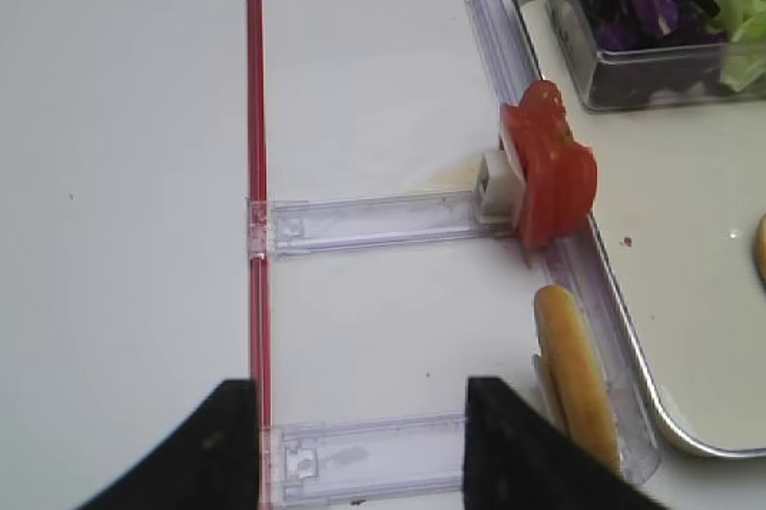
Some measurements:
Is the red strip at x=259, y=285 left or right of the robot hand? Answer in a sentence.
From the hand's current position, the red strip at x=259, y=285 is to the left.

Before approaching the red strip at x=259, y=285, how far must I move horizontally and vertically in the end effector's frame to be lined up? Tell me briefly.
It's 5.3 centimetres left and 8.2 centimetres down.

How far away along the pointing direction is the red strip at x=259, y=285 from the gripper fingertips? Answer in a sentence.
The approach depth from the fingertips to the red strip at x=259, y=285 is about 25.5 centimetres.

